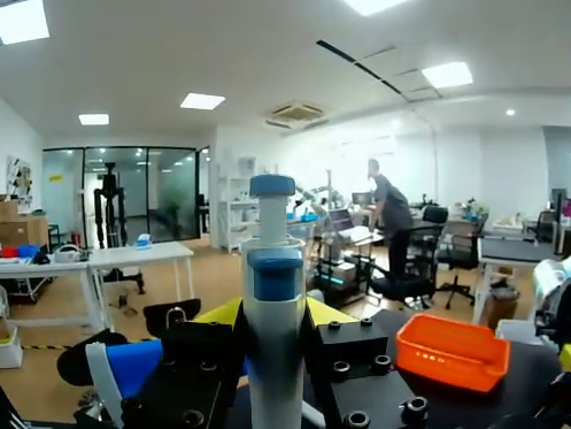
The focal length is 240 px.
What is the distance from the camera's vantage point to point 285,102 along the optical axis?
12.030 ft

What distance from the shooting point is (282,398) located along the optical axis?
0.292 feet

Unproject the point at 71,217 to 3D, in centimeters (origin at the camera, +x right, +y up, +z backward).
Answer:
(-473.1, -11.3, -388.6)

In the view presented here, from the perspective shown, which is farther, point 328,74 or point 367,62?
point 328,74

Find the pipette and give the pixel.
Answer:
(272,266)

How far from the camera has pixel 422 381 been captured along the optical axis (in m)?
0.39

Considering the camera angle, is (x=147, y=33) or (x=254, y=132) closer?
(x=147, y=33)

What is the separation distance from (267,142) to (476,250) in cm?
456.0

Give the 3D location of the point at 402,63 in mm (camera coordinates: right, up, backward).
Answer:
(1374, 1709, -2179)

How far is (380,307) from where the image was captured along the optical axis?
225.6cm

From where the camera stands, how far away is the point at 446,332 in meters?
0.48

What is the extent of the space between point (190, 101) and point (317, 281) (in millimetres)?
3142

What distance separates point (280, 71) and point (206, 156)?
144.75 inches

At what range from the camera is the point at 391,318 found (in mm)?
703

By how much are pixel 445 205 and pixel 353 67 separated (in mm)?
3495

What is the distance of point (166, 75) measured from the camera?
93.22 inches

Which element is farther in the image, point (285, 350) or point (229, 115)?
point (229, 115)

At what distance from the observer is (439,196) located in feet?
14.43
